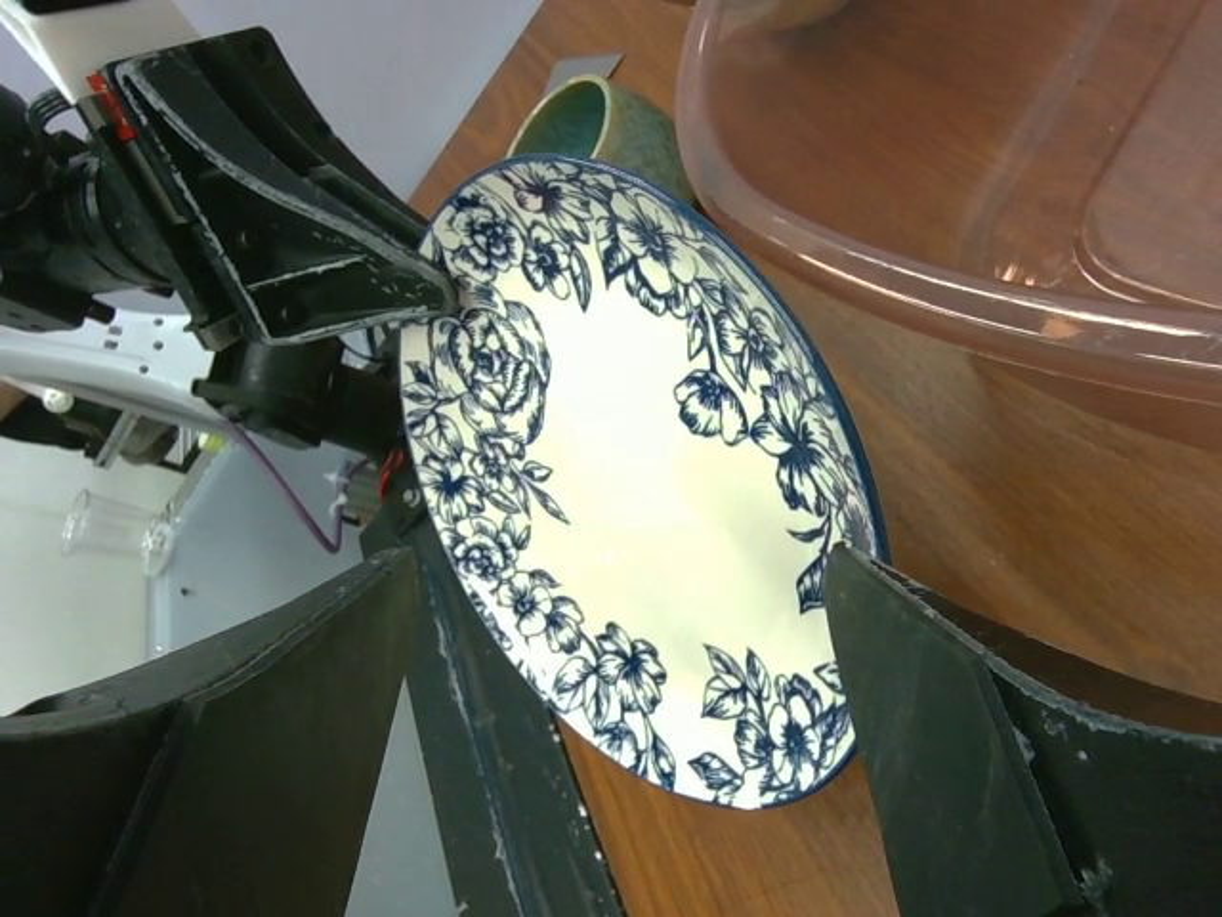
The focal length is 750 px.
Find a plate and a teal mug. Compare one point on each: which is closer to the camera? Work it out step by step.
Plate: pixel (642, 469), depth ~ 24.1 cm
Teal mug: pixel (558, 128), depth ~ 45.2 cm
Depths: 24.1 < 45.2
Closer: plate
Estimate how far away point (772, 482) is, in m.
0.199
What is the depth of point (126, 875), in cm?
6.6
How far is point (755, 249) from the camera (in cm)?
20.2
